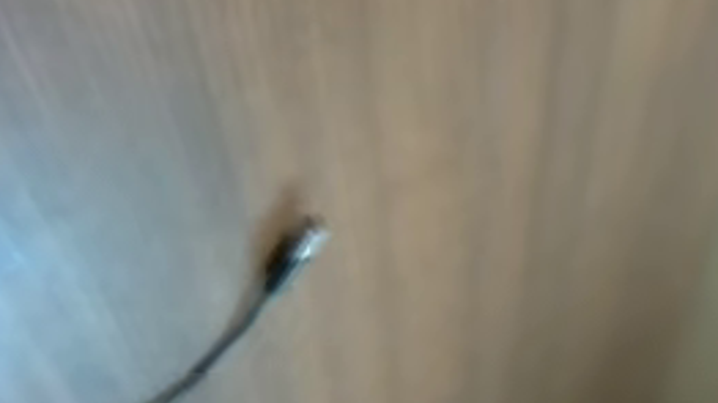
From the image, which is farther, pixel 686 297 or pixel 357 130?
pixel 686 297

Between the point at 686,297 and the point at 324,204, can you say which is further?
the point at 686,297

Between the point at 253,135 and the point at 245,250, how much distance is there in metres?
0.048

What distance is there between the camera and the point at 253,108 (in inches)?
11.38

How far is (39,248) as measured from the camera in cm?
26.4

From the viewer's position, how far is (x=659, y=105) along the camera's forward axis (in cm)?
49.1

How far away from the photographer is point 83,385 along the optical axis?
0.307 metres

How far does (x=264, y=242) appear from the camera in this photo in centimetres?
32.9

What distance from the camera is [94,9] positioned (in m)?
0.235

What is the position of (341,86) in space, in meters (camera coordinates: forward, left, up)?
(0.309, 0.005, 0.039)

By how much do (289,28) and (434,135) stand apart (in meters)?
0.101

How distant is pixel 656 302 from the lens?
0.699 meters

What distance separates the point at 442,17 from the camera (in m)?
0.325

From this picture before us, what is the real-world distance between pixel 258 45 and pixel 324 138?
0.053 m

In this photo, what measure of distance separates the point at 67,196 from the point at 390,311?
0.190 metres

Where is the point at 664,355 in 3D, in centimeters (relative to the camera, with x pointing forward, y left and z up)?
(81.1, -29.1, -14.6)

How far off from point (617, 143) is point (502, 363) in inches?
6.19

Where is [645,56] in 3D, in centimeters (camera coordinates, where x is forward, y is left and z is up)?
(44.9, -14.8, 7.5)

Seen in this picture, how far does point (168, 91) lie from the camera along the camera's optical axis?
0.867 ft

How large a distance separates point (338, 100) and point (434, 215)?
0.334 ft
